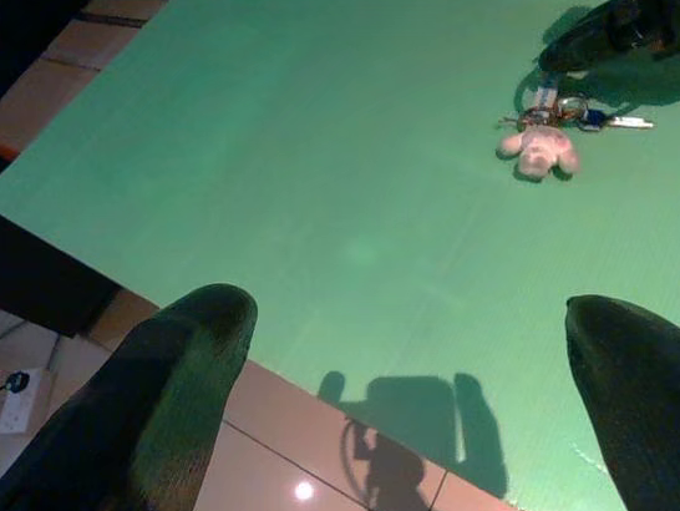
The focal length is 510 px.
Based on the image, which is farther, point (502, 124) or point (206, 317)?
point (502, 124)

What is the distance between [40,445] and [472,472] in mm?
251

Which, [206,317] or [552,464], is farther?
[552,464]

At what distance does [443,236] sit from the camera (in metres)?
0.336

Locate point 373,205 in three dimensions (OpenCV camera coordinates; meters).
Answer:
(0.024, -0.036, 0.365)

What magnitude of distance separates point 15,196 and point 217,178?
208 millimetres

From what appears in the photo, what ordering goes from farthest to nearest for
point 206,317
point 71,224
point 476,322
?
point 71,224 → point 476,322 → point 206,317

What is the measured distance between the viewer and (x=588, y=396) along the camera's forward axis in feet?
0.299

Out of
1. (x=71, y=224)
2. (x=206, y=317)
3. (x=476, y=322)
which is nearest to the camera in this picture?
(x=206, y=317)

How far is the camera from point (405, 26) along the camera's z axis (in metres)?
0.447

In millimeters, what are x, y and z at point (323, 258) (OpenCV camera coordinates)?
(-11, 3, 355)

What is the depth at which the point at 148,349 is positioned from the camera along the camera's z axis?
74 mm

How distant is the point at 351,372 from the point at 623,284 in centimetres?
16.9

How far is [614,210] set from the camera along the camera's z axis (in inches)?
12.22

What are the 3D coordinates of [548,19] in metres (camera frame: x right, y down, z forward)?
(0.165, -0.187, 0.399)

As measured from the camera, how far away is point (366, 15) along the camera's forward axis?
0.468m

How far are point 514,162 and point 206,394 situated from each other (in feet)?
1.030

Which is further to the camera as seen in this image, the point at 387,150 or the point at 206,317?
the point at 387,150

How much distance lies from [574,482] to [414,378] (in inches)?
3.94

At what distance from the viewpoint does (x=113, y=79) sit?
0.531 metres

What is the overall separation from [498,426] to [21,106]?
0.884 metres

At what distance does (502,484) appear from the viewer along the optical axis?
26.0cm

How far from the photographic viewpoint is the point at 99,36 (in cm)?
85.2
